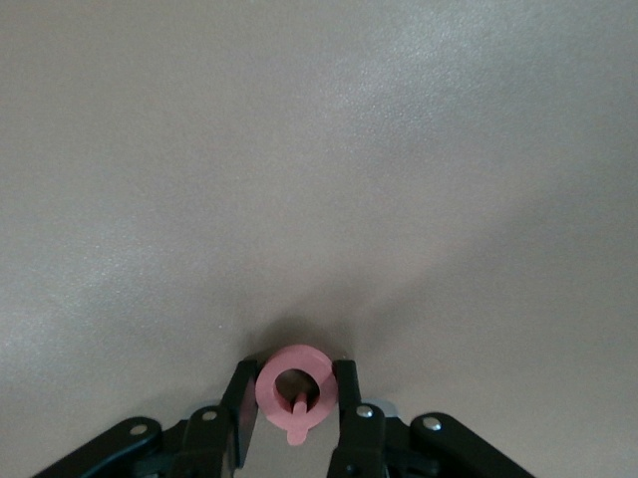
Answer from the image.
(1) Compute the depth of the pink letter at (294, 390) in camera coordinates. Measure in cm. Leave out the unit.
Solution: 15.5
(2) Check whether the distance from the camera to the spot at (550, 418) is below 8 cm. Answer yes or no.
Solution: No
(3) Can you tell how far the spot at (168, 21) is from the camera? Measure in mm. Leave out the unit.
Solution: 146
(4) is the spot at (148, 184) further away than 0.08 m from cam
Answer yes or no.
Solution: Yes
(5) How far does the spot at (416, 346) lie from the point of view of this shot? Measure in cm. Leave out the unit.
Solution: 15.8
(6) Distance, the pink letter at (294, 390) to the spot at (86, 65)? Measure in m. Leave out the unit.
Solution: 0.152
